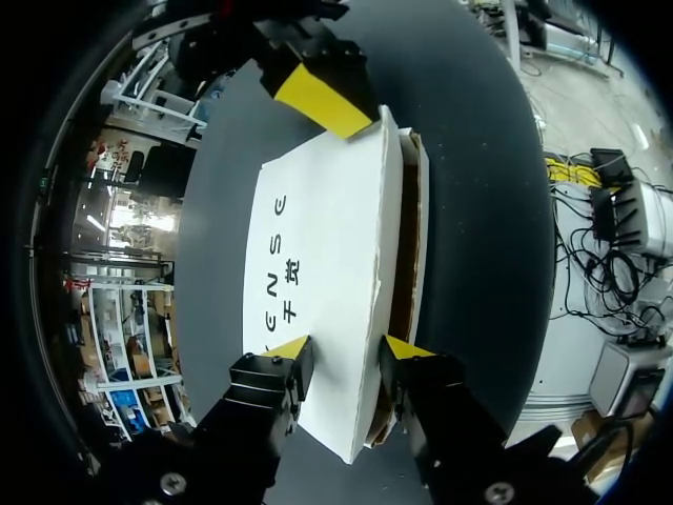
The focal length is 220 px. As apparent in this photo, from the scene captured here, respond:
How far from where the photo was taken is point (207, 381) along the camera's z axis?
0.344 meters

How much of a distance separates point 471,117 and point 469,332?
16.0cm

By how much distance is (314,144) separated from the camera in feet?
0.430

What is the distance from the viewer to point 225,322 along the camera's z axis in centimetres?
28.9

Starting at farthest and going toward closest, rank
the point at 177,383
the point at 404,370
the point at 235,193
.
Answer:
the point at 177,383, the point at 235,193, the point at 404,370

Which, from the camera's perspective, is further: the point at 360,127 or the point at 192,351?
the point at 192,351

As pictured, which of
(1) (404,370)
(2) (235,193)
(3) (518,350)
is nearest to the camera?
(1) (404,370)

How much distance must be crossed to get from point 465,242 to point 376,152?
3.18 inches

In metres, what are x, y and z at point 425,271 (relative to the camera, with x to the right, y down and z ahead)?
(0.053, 0.008, 0.143)

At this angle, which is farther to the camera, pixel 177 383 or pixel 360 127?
pixel 177 383

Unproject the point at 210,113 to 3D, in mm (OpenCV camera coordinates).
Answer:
(-1678, -1823, 1908)

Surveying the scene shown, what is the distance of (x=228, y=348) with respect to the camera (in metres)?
0.283

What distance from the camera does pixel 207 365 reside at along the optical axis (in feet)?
1.109

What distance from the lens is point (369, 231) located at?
9.8 centimetres

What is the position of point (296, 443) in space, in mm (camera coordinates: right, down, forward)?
(-63, 229, 202)

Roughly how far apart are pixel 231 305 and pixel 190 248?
23.6 cm

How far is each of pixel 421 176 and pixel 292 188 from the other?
8.4 cm

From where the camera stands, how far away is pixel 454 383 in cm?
6.5

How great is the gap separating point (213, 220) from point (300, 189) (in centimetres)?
28.2

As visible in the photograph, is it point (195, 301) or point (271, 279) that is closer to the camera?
point (271, 279)

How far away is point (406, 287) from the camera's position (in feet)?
0.416

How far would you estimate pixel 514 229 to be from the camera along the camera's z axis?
11.1 centimetres

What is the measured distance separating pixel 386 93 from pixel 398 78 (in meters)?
0.024
